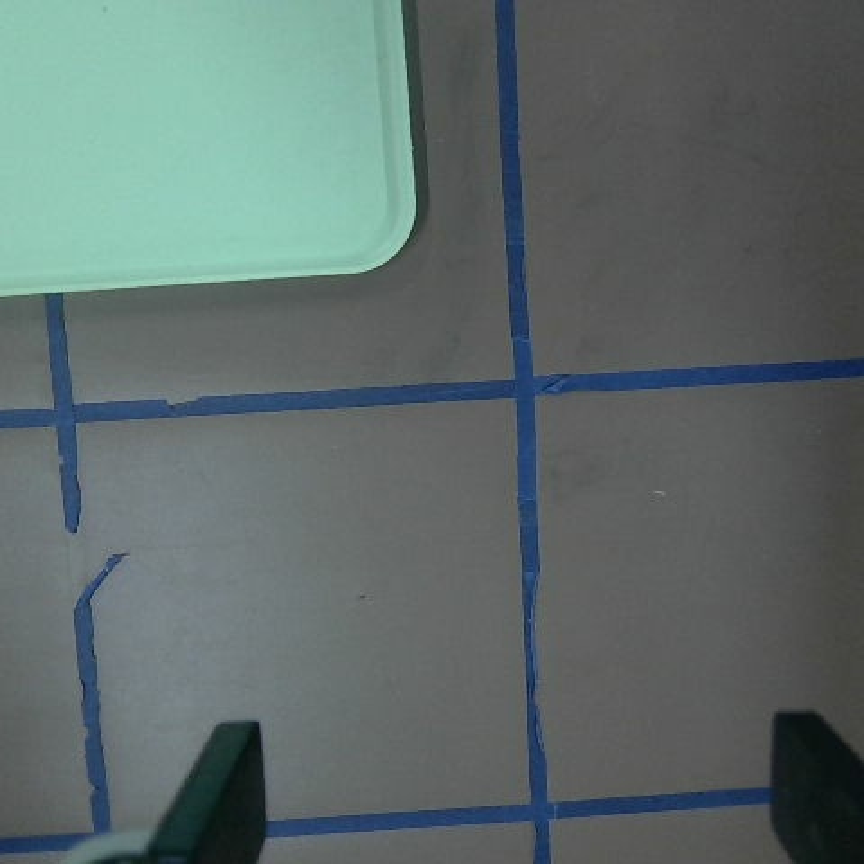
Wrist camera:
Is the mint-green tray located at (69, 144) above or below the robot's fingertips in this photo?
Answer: above
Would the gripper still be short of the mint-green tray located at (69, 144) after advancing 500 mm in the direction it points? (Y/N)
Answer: N
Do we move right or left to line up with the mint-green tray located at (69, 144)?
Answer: left
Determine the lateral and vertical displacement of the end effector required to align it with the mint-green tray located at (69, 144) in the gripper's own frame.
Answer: 209 mm left, 177 mm up
